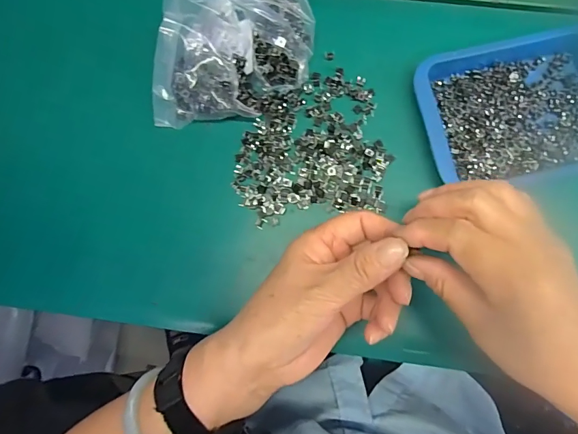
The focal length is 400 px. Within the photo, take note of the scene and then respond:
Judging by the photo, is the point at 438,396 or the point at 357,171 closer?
the point at 357,171

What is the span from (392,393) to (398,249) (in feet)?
0.78

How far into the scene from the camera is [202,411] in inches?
10.10

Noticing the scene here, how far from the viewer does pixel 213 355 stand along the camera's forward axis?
0.25m

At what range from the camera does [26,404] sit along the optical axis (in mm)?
465

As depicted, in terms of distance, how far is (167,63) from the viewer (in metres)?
0.32

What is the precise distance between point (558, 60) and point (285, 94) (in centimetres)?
23.3

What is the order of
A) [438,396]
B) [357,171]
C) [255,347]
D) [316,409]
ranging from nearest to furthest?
[255,347]
[357,171]
[316,409]
[438,396]

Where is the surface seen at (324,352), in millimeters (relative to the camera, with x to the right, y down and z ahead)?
(25, 86, 269)

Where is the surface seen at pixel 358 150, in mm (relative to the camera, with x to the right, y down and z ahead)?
(57, -56, 320)

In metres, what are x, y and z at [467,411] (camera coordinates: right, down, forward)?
(0.188, 0.201, 0.423)

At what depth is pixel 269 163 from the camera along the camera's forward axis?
33.0cm

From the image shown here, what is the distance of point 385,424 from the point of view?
374 millimetres

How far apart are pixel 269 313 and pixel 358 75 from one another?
21.0cm

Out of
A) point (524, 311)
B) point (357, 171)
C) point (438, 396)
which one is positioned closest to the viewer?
point (524, 311)

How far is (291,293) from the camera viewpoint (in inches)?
9.29

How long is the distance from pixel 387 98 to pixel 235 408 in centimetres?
25.1

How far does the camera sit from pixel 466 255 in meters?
0.20

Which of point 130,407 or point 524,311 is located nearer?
point 524,311

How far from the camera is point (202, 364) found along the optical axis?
254 millimetres

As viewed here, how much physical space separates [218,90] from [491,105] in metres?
0.22

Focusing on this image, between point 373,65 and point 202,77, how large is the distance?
0.14 m

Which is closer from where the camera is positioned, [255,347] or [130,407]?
[255,347]
